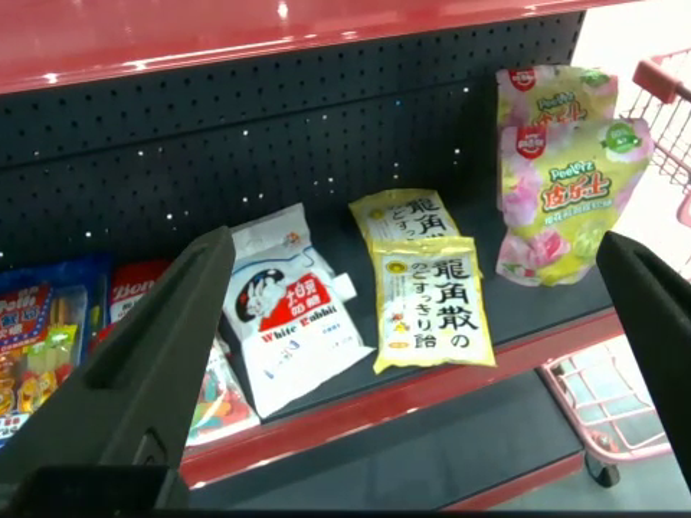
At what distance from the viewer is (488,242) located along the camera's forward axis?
634 millimetres

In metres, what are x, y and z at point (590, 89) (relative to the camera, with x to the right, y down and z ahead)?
(0.323, -0.223, 0.599)

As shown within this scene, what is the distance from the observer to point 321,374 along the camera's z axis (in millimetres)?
500

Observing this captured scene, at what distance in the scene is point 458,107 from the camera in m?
0.633

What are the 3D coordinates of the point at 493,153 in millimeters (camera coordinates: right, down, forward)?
(223, -159, 699)

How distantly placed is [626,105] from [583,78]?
0.089m

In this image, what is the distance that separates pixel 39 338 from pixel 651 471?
1063 millimetres

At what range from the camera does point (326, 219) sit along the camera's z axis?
2.226 feet

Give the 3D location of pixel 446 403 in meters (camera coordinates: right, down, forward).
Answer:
(0.191, 0.272, 0.866)

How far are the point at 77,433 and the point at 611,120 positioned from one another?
568 millimetres

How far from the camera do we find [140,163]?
0.561m

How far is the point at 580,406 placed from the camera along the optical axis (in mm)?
844

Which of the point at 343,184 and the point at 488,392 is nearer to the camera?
the point at 343,184

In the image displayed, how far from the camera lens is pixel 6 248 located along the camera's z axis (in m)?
0.582

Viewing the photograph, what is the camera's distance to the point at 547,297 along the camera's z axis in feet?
1.875

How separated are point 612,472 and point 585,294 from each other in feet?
1.552

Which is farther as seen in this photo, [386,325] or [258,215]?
[258,215]

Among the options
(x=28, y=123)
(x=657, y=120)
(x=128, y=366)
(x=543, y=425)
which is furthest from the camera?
(x=543, y=425)

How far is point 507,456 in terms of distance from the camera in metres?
0.802

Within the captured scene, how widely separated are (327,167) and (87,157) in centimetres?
27.6

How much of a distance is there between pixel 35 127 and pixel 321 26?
424 millimetres

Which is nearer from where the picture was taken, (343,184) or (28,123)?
(28,123)

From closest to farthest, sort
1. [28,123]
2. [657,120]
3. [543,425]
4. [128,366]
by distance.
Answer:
[128,366] → [28,123] → [657,120] → [543,425]
